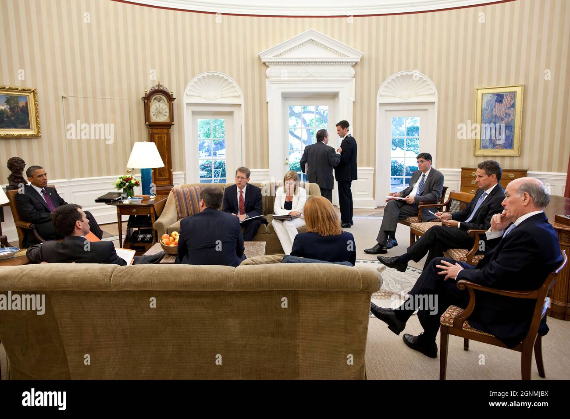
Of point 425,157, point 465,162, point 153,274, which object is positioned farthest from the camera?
point 465,162

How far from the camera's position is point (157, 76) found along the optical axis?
7.59 m

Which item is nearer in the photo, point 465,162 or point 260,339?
point 260,339

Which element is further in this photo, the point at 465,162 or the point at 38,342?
the point at 465,162

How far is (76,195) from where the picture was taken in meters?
7.06

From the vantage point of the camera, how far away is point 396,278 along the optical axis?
441 centimetres

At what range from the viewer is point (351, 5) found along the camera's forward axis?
8039mm

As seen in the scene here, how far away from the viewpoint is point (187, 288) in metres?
2.08

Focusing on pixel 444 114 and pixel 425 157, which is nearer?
pixel 425 157

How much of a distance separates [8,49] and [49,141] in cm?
139

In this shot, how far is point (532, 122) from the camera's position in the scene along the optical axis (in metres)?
7.37

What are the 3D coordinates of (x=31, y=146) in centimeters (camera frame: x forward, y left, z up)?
(642, 386, 96)

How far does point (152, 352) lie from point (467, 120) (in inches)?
292

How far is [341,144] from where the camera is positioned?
696 cm

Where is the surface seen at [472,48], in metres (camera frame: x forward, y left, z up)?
(7.66, -3.41, 2.93)

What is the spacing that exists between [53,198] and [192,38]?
4168 millimetres

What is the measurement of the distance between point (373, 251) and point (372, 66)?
4310mm

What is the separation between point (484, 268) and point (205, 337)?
162cm

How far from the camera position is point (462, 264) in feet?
9.65

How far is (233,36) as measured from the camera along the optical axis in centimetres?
789

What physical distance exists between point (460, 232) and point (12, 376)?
3.71 m

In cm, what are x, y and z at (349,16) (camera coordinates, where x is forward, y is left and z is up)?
(800, -122, 367)

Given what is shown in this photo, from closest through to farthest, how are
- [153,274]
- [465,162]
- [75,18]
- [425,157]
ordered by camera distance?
[153,274]
[425,157]
[75,18]
[465,162]
